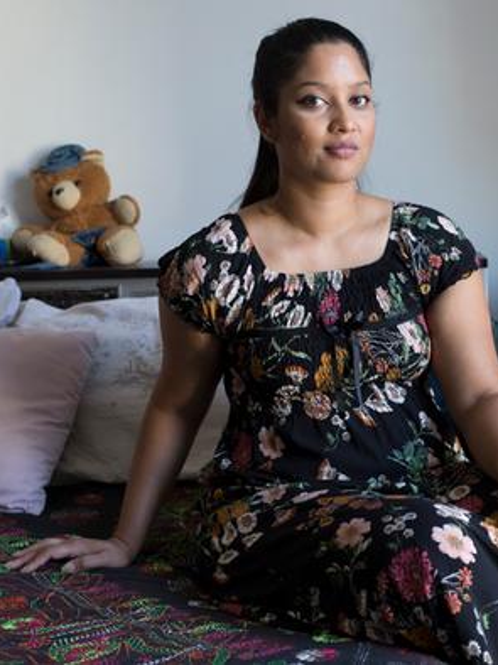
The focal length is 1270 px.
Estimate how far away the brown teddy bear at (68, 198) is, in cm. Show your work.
Opposite edges: (10, 240), (141, 240)
True size ≈ 27.9 cm
Size in the image = 141 − 10 = 131 px
Depth = focal length × true size / size in the image = 1270 × 27.9 / 131 = 270.5 cm
